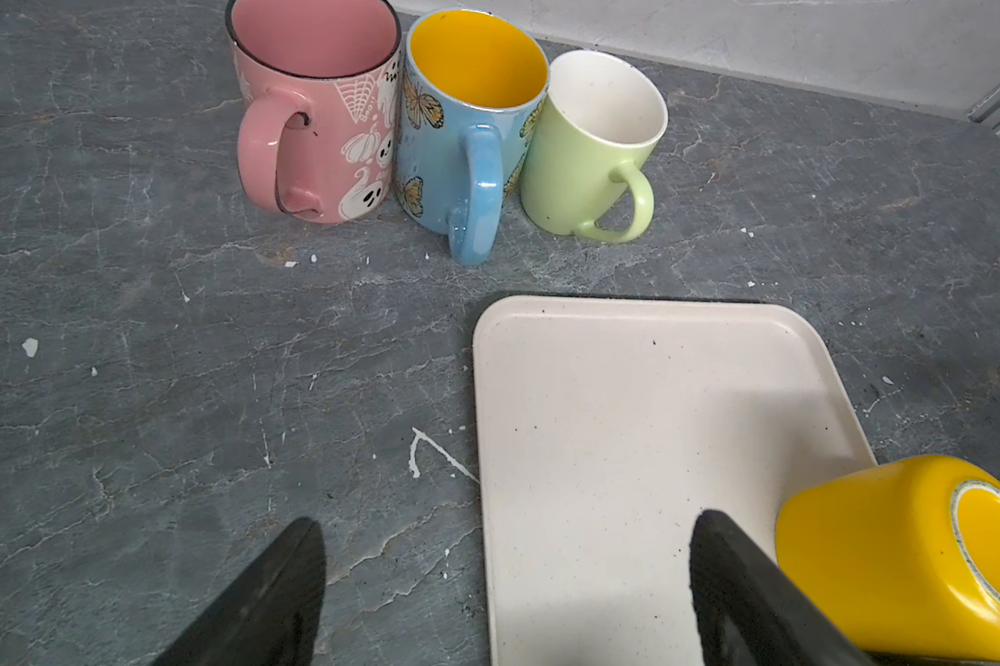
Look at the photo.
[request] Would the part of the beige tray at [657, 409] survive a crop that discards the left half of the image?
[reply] yes
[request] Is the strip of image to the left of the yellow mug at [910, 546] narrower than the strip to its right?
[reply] no
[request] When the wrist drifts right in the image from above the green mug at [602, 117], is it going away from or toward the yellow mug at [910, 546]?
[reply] toward
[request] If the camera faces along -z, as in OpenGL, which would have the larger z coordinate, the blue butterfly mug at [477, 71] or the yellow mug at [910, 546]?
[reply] the yellow mug
